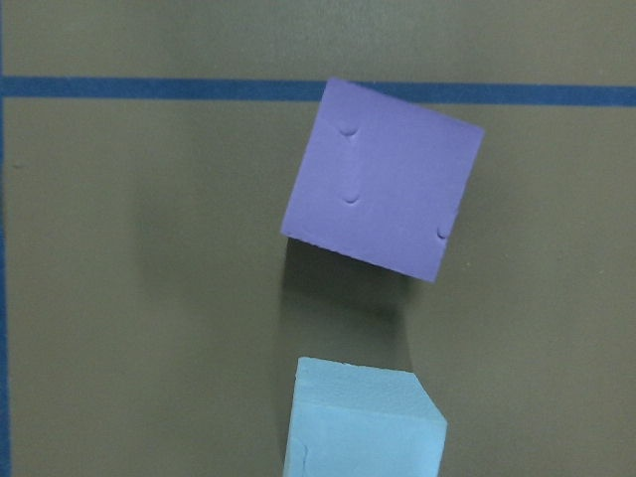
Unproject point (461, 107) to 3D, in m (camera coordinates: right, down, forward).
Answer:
(0.071, -0.064, 0.228)

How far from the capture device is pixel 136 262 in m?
0.23

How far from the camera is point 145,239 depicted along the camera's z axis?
229 mm

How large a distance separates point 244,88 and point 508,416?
8.38 inches

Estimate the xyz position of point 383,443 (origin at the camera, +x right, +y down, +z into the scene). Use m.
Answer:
(0.024, 0.077, 0.170)

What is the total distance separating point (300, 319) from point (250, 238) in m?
0.05

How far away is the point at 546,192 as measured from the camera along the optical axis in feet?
0.76

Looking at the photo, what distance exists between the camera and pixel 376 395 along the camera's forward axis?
0.615 feet

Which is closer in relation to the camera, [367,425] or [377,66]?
[367,425]

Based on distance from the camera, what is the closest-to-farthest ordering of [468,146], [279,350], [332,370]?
[468,146] < [332,370] < [279,350]

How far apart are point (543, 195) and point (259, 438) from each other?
0.19 metres

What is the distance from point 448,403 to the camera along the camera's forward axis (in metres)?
0.23

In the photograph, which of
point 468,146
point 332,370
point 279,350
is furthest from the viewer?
point 279,350

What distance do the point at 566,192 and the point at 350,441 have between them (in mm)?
162

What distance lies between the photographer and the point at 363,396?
0.19m

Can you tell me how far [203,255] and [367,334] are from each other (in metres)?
0.09

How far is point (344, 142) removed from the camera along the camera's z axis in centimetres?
16.8

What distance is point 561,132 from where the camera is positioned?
0.750 ft

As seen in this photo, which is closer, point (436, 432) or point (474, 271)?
point (436, 432)

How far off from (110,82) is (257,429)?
18.8 centimetres

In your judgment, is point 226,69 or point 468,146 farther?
point 226,69

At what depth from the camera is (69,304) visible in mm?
230

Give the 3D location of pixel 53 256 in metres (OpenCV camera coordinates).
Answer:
(-0.132, 0.010, 0.229)
